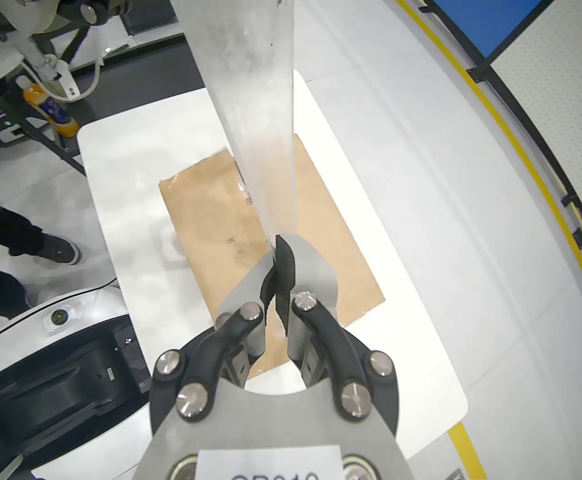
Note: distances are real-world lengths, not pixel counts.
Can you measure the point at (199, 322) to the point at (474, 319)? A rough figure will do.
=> Best guess: 1436 mm.
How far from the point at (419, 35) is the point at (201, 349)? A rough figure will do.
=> About 2624 mm.
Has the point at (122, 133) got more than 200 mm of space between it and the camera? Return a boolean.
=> true
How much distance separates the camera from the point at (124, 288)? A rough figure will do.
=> It's about 435 mm away.
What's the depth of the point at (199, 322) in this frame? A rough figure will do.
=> Approximately 439 mm.
